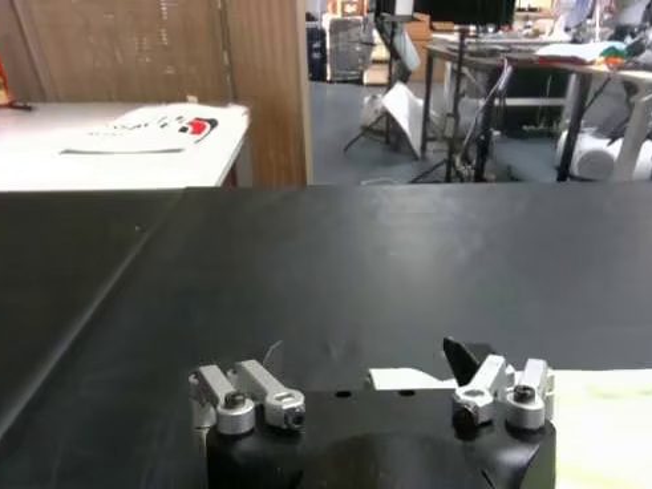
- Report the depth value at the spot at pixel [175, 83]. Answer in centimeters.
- About 124.3 cm.
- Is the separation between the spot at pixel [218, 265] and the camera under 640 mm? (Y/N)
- Y.
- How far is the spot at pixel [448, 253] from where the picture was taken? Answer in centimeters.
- About 41.5 cm.
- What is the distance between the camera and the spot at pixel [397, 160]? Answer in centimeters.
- About 311.8 cm.
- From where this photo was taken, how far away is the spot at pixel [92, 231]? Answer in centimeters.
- About 46.8 cm.
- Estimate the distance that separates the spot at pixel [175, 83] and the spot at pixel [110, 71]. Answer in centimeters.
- About 16.3 cm.
